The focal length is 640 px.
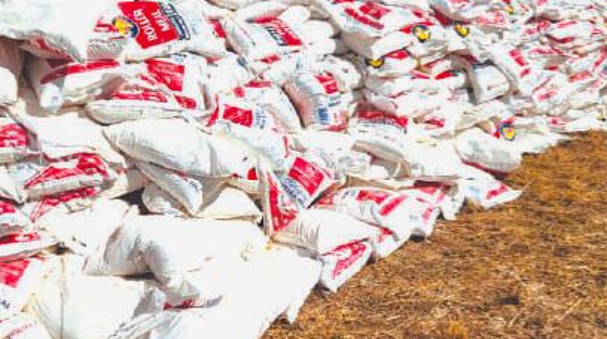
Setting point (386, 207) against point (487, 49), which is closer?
point (386, 207)

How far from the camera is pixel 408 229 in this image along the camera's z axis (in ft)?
9.73

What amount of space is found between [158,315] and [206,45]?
115 cm

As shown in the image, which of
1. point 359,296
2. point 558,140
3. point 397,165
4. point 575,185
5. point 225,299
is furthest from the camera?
point 558,140

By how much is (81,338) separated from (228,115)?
1015 mm

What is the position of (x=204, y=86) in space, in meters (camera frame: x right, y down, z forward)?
(-0.40, -0.34, 2.58)

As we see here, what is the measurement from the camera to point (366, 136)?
3.24 m

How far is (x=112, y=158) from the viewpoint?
235cm

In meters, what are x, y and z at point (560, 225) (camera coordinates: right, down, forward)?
(1.30, 0.28, 3.26)

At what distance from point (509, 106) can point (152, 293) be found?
2867 mm

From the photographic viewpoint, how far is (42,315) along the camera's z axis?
6.95ft

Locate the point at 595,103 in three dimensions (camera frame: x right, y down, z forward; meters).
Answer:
(2.42, -0.55, 5.26)

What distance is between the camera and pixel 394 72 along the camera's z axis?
11.0ft

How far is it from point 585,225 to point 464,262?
32.5 inches

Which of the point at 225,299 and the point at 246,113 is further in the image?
the point at 246,113

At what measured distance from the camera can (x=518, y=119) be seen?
4379 millimetres

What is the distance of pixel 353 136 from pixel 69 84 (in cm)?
147

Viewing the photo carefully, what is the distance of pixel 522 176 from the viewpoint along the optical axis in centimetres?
403

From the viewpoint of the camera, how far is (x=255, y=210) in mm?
2588

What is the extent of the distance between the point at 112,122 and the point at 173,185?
338 mm

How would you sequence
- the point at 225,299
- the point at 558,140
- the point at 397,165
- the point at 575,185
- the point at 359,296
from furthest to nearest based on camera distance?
the point at 558,140 > the point at 575,185 > the point at 397,165 > the point at 359,296 > the point at 225,299

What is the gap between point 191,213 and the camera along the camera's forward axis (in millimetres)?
2425

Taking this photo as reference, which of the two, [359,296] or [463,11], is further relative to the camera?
[463,11]
